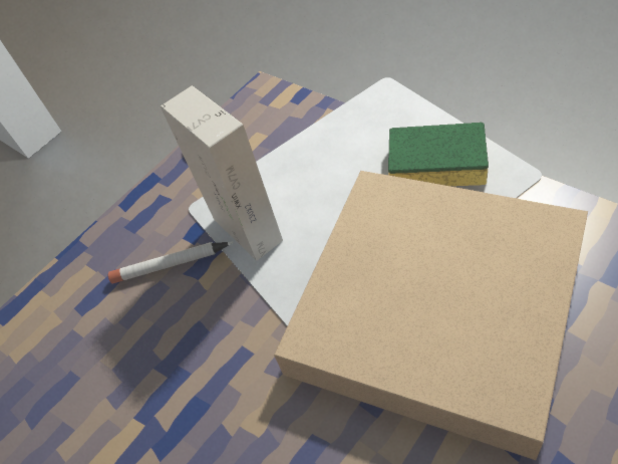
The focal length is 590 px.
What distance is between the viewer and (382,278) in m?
0.570

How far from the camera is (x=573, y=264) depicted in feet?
1.787

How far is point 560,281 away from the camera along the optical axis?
1.760ft

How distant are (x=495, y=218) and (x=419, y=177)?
113 mm

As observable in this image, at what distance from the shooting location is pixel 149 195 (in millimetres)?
763

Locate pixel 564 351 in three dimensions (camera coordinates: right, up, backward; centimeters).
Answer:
(23.3, -10.9, -54.6)

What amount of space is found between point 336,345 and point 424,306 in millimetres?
89

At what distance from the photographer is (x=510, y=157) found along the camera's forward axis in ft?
2.278

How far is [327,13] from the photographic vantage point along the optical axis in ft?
6.834

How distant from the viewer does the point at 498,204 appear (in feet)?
1.969

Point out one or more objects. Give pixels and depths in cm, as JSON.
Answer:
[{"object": "box", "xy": [440, 307], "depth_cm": 54.1}, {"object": "marker", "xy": [166, 261], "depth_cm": 67.1}, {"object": "sponge", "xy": [439, 154], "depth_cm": 67.2}]

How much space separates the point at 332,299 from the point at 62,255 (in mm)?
367

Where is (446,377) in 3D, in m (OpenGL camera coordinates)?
(0.116, -0.122, -0.500)

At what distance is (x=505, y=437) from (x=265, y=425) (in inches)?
8.33

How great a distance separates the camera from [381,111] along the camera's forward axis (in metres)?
0.779

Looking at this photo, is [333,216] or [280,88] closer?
[333,216]

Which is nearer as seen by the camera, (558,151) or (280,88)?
(280,88)

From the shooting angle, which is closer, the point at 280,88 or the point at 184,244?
the point at 184,244
